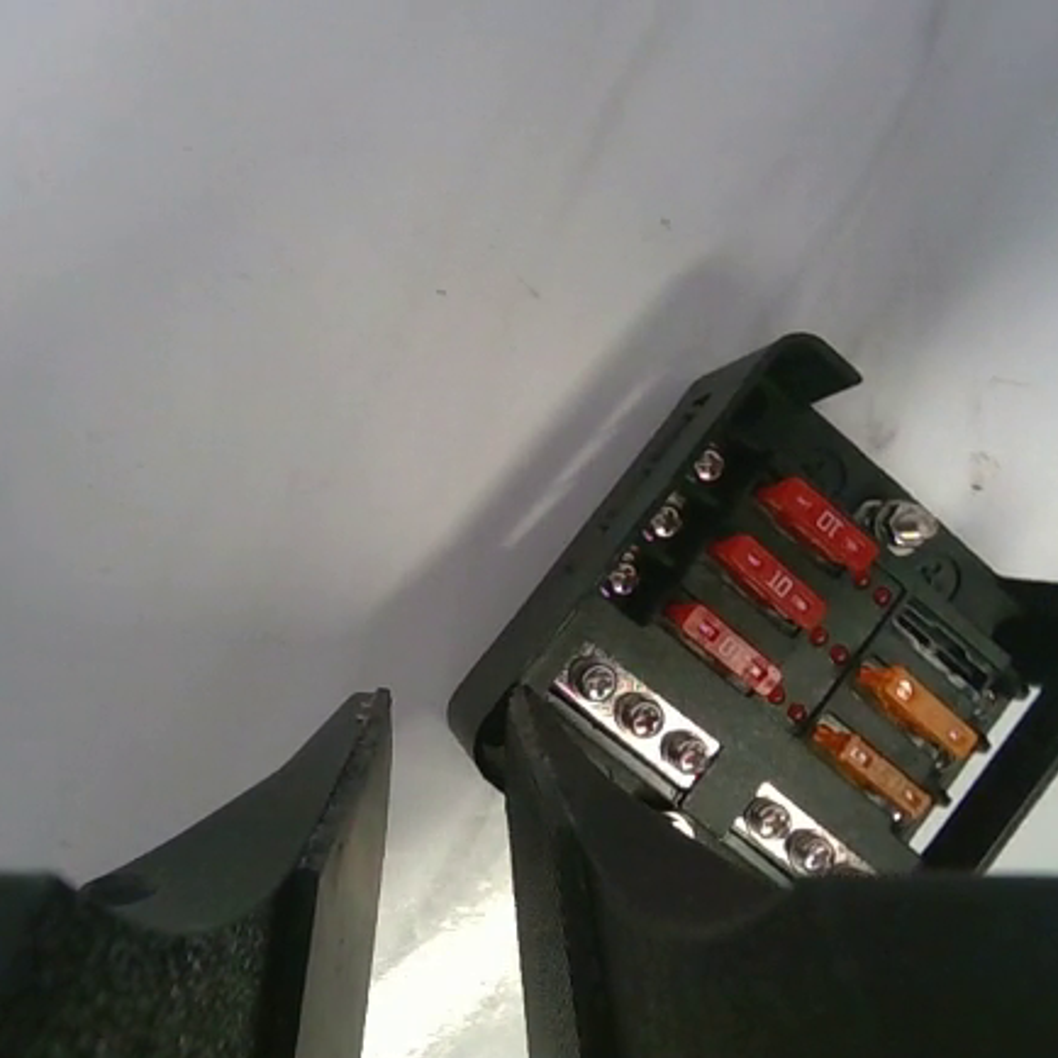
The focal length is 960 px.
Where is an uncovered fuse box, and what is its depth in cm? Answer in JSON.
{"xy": [773, 647], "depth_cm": 16.0}
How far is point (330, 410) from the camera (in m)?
0.17
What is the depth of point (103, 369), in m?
0.17
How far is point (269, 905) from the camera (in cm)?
6.7
